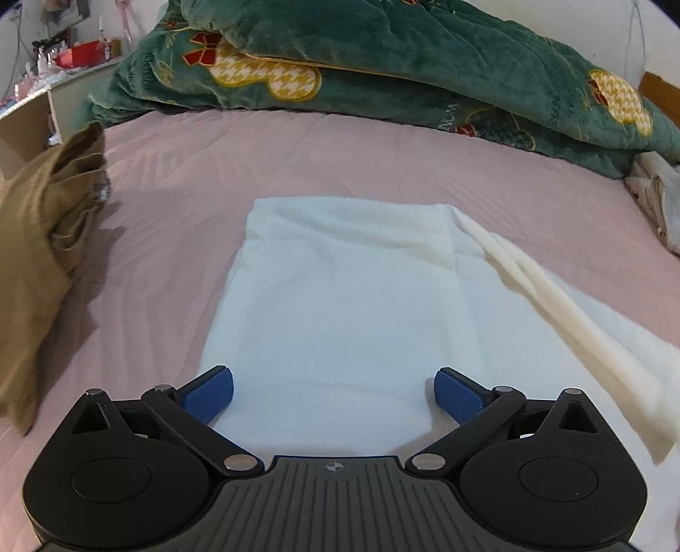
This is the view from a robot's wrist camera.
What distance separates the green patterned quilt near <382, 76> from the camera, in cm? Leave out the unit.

42.7

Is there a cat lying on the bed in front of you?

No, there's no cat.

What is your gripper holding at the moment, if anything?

My gripper isn't holding anything; its fingers are open with nothing gripped between them.

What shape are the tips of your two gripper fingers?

Rounded

